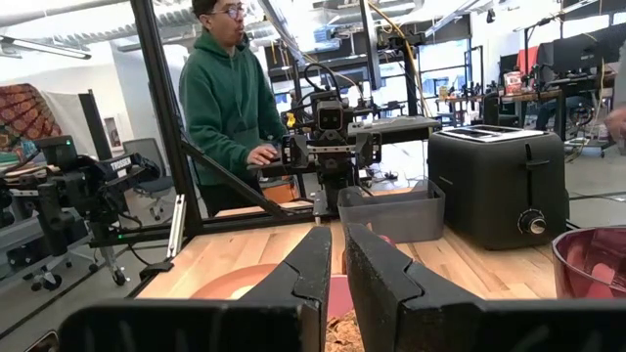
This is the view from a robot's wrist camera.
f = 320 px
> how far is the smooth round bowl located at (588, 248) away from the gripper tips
Roughly 35.5cm.
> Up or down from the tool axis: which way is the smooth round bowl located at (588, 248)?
Down.
